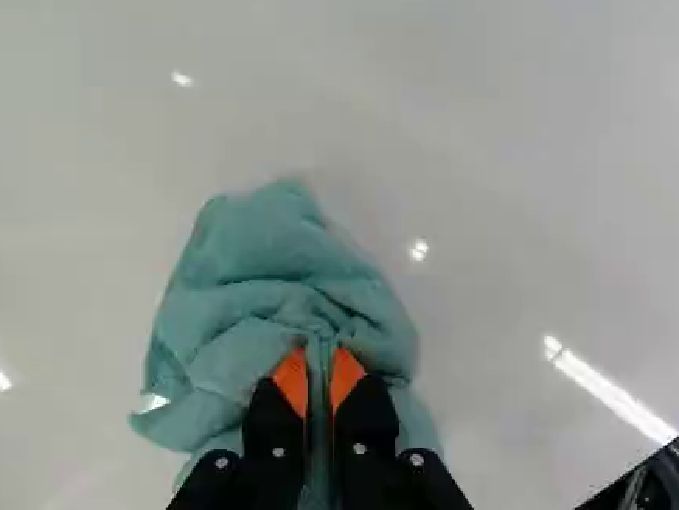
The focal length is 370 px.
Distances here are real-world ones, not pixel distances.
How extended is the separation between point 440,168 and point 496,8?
0.069 m

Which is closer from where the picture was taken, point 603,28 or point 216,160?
point 603,28

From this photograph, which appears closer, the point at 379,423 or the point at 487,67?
the point at 379,423

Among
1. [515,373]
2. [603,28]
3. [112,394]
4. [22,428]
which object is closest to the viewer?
[603,28]

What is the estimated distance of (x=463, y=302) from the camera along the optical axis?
203 mm

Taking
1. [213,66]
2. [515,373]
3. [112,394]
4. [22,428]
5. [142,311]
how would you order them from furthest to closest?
[22,428] → [112,394] → [142,311] → [213,66] → [515,373]

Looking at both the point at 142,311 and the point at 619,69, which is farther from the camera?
the point at 142,311

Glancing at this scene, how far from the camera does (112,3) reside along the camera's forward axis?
0.237m

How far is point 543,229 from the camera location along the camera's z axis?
0.188 m

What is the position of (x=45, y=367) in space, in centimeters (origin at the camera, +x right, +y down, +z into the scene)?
(-27.9, 10.6, 32.2)

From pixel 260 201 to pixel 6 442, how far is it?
0.440m

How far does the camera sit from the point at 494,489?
21.2cm

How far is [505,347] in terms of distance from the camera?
0.200 metres

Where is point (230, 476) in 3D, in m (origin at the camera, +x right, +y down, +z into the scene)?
(-0.035, 0.072, 0.111)

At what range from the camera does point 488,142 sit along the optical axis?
0.190 meters

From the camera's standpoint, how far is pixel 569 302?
0.188 meters

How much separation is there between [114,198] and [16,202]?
10.9 cm

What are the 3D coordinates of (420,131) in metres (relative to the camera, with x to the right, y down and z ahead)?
(0.040, -0.060, 0.198)

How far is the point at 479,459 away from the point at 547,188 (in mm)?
154

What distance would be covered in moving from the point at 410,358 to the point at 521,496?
0.344 feet

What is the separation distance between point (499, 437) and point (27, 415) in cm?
44.5

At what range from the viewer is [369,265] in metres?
0.213

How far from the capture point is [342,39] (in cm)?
20.2
